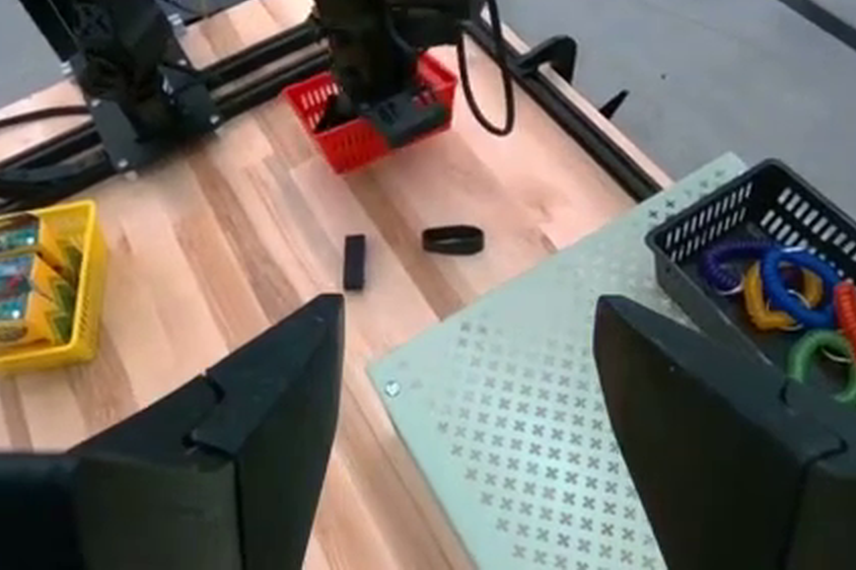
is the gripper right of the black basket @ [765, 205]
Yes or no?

No

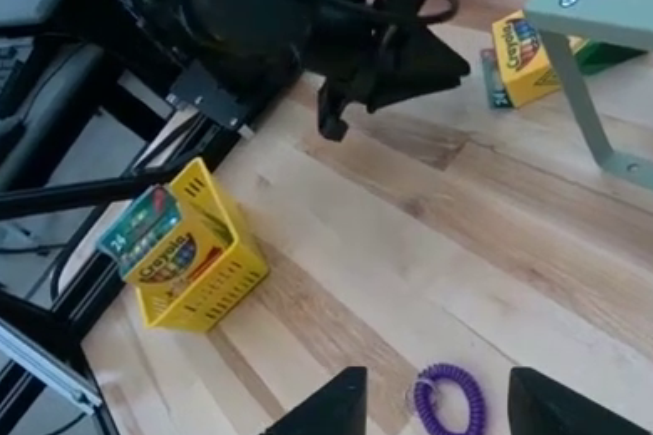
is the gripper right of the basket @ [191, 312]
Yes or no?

Yes

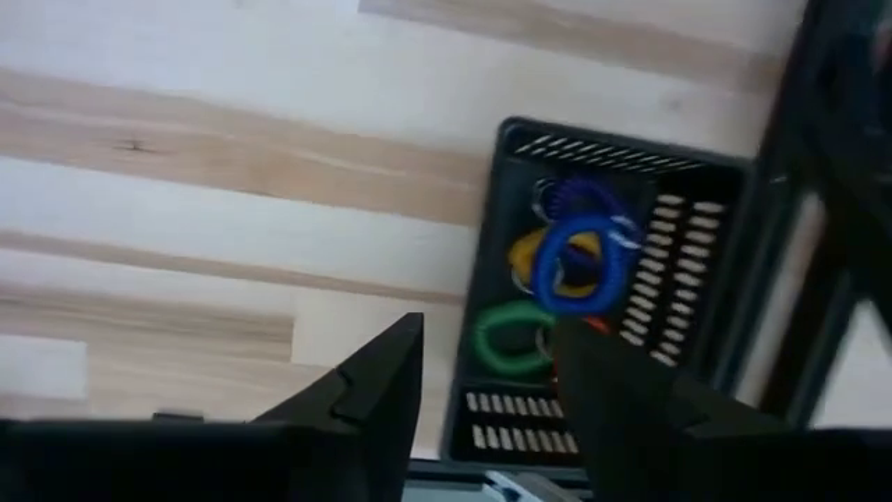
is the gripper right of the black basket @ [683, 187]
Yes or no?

No

